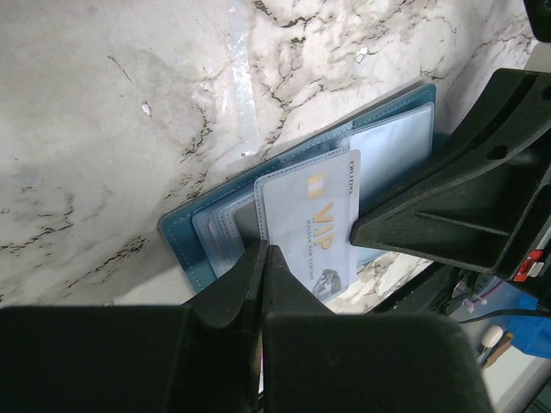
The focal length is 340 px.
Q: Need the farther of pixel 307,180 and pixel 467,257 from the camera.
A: Pixel 467,257 is further away.
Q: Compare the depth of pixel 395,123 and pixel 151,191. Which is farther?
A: Pixel 395,123.
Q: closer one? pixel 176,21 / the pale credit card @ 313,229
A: Pixel 176,21 is the nearer one.
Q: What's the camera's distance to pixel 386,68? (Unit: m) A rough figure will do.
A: It's roughly 0.17 m from the lens.
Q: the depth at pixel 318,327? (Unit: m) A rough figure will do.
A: Roughly 0.03 m from the viewpoint.
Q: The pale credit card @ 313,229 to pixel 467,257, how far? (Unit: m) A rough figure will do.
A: ~0.09 m
